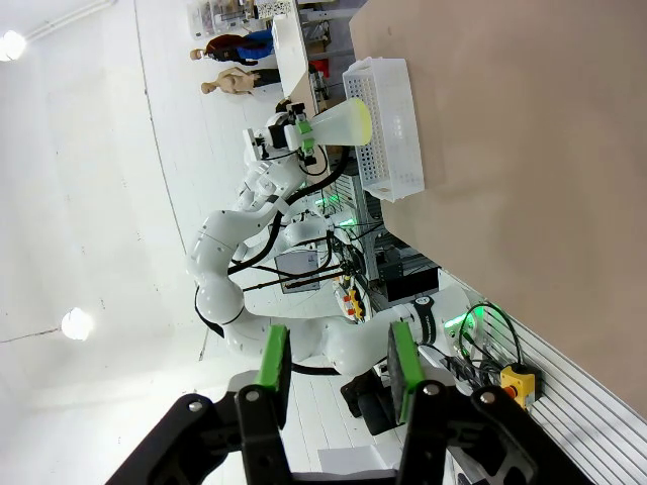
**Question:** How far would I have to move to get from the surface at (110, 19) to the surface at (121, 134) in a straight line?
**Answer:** The vector from the surface at (110, 19) to the surface at (121, 134) has a length of 4.7 feet.

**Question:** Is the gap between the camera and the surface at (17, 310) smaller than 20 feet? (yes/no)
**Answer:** Yes

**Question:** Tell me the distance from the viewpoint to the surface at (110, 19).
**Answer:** From the look of it, the surface at (110, 19) is 10.2 feet from the camera.

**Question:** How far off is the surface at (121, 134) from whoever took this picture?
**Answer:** The camera sees the surface at (121, 134) at a depth of 11.7 feet.

